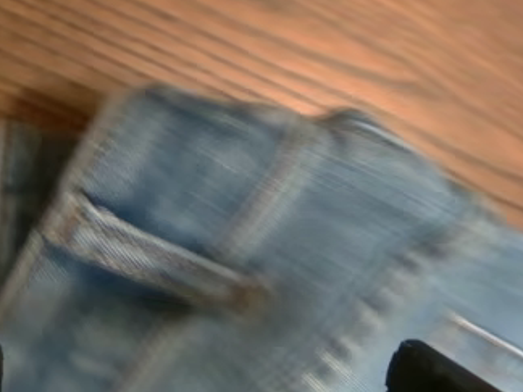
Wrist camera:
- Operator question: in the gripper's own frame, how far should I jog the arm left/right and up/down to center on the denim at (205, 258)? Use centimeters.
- Go 0.3 cm to the right and 3.9 cm down.
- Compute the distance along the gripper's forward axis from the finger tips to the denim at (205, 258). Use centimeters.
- 8.6 cm more.
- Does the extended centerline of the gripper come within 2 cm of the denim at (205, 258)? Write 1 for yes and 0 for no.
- 0
